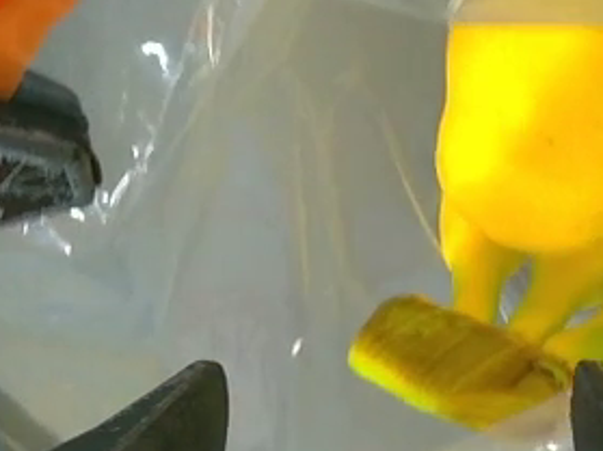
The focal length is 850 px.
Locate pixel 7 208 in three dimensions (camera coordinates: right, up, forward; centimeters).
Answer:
(-3.9, 0.2, 12.1)

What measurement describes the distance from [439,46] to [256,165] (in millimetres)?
86

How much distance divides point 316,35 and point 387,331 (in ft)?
0.471

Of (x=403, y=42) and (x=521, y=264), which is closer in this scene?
(x=521, y=264)

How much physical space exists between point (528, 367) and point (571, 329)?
0.041 meters

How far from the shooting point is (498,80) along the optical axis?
0.198 meters

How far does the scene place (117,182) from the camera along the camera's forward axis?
0.364 meters

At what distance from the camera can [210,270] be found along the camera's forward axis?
1.156ft

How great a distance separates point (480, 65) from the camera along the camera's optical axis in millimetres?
201

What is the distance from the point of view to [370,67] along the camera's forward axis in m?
0.304

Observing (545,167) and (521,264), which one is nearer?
(545,167)

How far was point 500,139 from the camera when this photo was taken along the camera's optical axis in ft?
0.646

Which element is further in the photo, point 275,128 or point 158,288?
point 158,288

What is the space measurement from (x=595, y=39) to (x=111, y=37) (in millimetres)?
215

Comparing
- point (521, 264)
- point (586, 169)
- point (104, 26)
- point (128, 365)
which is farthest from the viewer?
point (128, 365)

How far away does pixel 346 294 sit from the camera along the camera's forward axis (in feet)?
1.072

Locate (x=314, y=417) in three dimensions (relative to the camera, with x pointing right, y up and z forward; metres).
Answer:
(0.006, -0.078, 0.345)

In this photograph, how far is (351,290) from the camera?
326mm

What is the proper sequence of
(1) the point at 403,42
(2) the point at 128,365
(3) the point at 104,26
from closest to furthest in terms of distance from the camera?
(1) the point at 403,42
(3) the point at 104,26
(2) the point at 128,365

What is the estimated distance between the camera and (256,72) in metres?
0.324

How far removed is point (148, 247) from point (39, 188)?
0.247 m

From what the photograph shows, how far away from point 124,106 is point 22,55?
0.246 m

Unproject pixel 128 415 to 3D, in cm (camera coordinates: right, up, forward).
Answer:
(-2.3, -2.6, 11.7)
